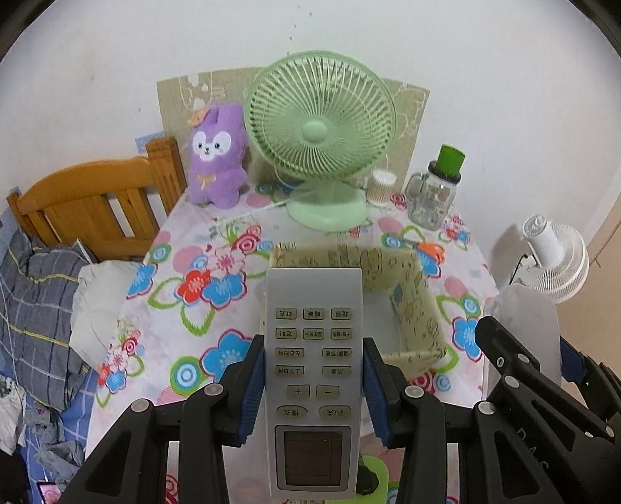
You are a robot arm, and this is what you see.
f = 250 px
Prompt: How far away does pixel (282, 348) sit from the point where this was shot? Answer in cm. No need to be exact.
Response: Its depth is about 10 centimetres.

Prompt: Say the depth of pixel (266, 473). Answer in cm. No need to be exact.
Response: Looks like 20 centimetres.

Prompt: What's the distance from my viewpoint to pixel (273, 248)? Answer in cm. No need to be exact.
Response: 31 centimetres, roughly.

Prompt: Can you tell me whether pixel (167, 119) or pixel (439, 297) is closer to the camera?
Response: Pixel (439, 297) is in front.

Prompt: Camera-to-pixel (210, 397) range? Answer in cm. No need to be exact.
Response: Its depth is about 7 centimetres.

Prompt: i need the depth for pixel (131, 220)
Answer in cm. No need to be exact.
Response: 64 centimetres or so.

